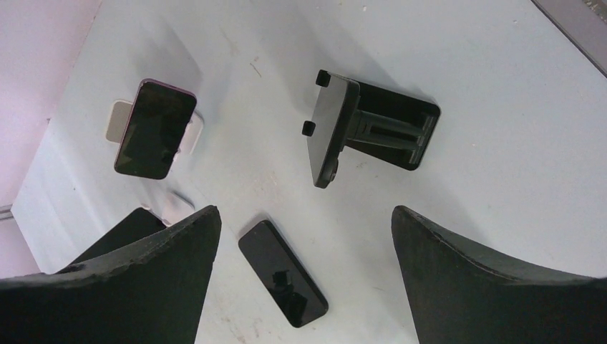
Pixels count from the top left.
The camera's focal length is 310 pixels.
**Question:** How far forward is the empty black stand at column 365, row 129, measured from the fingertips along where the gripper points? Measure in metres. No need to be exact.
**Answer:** Around 0.11 m to go.

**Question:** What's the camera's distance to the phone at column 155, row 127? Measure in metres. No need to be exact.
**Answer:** 0.41 m or so.

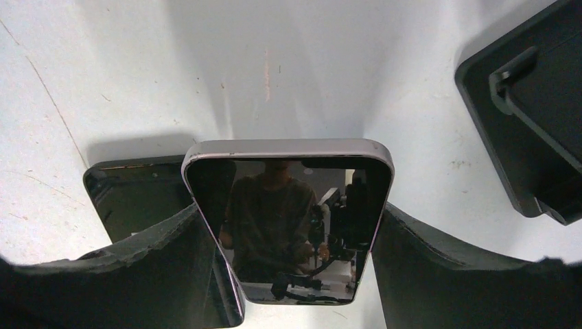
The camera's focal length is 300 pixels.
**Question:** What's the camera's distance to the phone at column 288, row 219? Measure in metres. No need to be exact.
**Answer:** 0.12 m or so.

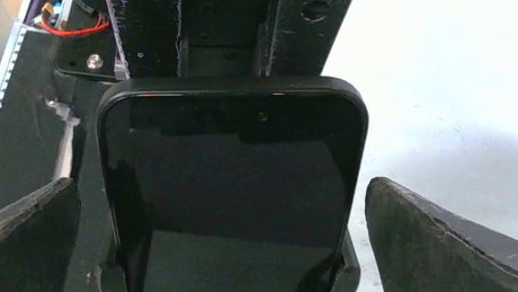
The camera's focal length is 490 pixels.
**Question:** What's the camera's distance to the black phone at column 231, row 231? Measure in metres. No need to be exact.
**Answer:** 0.15 m or so.

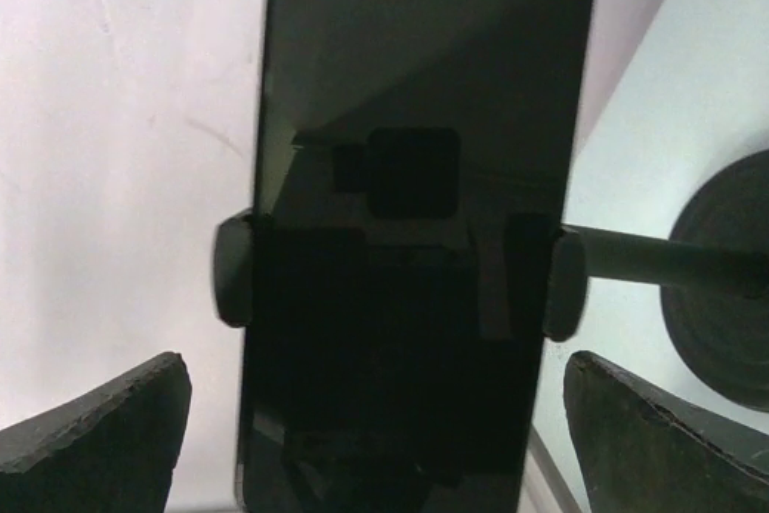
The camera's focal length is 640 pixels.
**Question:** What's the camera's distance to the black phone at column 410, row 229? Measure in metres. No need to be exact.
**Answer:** 0.14 m or so.

